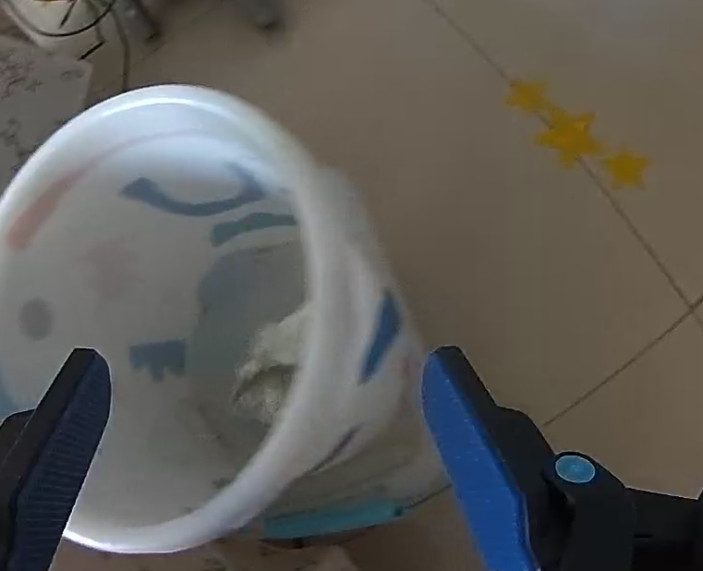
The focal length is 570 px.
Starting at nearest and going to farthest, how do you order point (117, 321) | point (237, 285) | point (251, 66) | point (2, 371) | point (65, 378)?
point (65, 378), point (2, 371), point (117, 321), point (237, 285), point (251, 66)

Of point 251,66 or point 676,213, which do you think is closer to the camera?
point 676,213

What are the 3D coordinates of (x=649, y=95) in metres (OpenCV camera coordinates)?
(0.290, -0.167, 0.468)

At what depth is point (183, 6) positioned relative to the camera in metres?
0.64

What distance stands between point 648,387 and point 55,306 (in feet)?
1.42

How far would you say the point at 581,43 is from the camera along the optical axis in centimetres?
49.6

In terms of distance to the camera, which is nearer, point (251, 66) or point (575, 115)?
point (575, 115)

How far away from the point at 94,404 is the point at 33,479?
3.0 cm

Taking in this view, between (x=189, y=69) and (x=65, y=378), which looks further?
(x=189, y=69)

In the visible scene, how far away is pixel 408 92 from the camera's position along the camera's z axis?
0.53 metres

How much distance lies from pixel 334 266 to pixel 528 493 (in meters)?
0.11

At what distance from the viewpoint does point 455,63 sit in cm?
52.8

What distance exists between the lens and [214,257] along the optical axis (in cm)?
36.5

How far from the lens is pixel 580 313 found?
0.45m

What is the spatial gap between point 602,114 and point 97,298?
1.475ft

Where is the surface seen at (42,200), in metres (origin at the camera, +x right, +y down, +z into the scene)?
(-0.147, -0.038, 0.242)

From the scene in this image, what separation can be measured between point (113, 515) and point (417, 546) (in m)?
0.31

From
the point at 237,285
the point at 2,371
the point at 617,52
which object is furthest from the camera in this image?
the point at 617,52

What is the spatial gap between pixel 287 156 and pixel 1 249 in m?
0.15

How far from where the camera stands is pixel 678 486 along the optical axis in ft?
1.30

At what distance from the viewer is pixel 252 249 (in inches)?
14.44

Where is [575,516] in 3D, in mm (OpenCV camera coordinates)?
(32, 33, 71)

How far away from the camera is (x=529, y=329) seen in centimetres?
45.8
